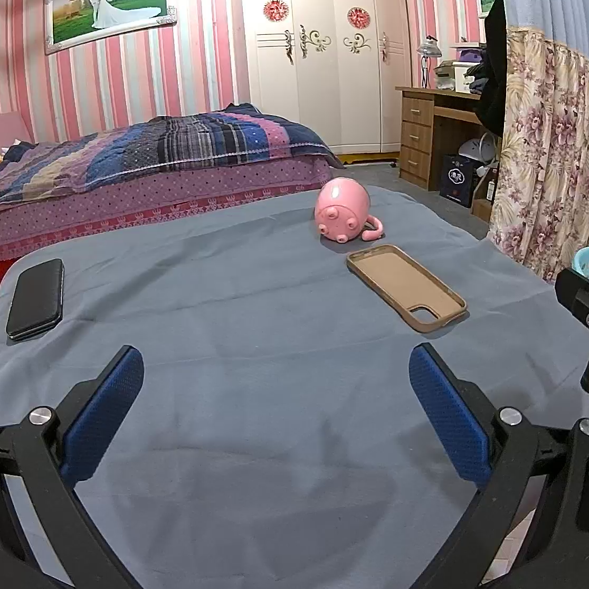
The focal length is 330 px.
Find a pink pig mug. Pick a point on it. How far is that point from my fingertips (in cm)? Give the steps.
Where the fingertips would meet: at (273, 342), depth: about 13.1 cm
Pink pig mug: at (343, 203), depth: about 42.1 cm
Ahead = object depth - fingertip depth = 42.1 - 13.1 = 29.0 cm
Right of the fingertips: about 9.1 cm
Down from the fingertips: about -10.5 cm
Distance = sqrt(ahead^2 + right^2 + down^2) = sqrt(29.0^2 + 9.1^2 + (-10.5)^2) = 32.2 cm
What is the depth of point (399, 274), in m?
0.36
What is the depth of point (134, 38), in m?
2.34
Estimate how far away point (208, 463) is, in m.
0.18
